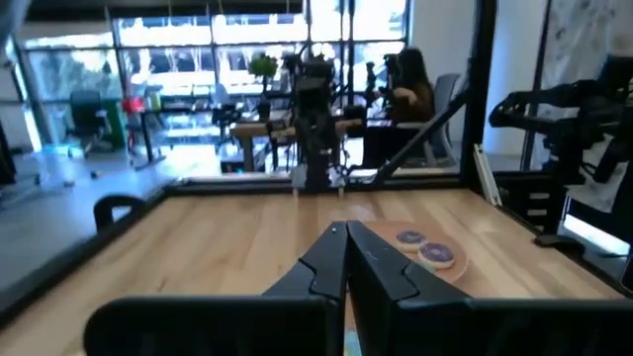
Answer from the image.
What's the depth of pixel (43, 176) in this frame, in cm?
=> around 401.8 centimetres
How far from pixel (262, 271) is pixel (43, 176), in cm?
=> around 494.3 centimetres
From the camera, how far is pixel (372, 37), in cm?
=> around 377.1 centimetres
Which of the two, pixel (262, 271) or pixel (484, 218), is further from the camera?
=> pixel (484, 218)
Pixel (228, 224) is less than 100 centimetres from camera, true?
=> yep
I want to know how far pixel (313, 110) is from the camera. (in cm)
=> around 60.1 centimetres
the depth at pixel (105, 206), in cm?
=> around 64.6 centimetres
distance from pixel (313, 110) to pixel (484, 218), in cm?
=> around 38.2 centimetres
